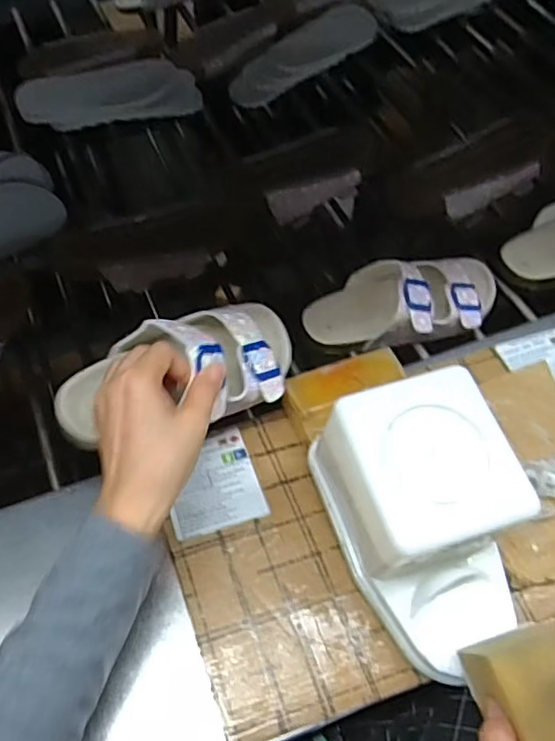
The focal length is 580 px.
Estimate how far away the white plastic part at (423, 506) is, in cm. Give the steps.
Opposite edges: (364, 389), (499, 633)
Real size ≈ 18.5 cm
Size in the image = sqrt((499 - 364)^2 + (633 - 389)^2) = 279 px
Depth = focal length * real size / size in the image = 580 * 18.5 / 279 = 38.5 cm
